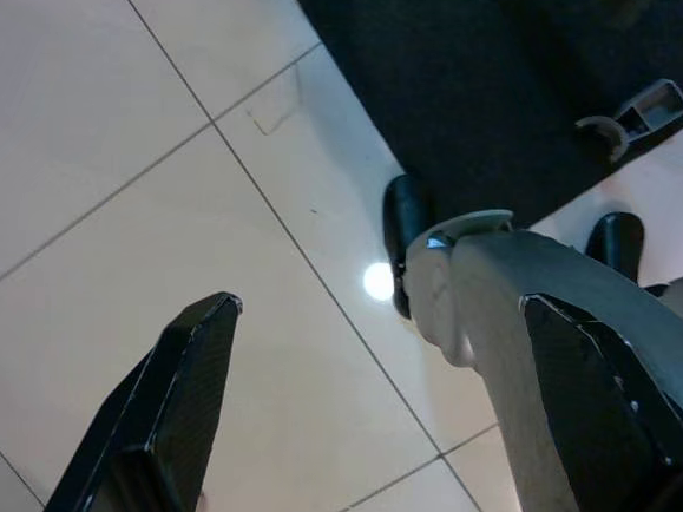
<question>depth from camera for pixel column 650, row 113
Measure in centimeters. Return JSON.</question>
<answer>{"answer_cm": 58.8}</answer>
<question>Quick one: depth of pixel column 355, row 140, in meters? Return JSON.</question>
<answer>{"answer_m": 0.628}</answer>
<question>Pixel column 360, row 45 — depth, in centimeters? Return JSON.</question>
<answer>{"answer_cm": 60.0}</answer>
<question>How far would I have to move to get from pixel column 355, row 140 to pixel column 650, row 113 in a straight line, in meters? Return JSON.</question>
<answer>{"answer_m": 0.373}</answer>
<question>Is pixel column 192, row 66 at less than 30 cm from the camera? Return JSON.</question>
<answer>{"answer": false}</answer>
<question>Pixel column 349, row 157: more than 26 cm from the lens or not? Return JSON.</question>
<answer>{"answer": true}</answer>
